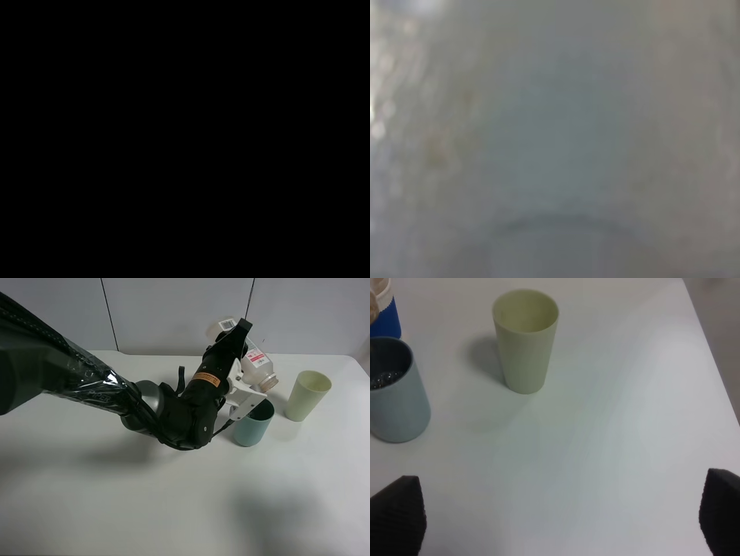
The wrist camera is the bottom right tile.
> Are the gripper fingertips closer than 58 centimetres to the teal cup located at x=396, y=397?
yes
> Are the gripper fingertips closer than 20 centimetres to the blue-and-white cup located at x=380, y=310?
no
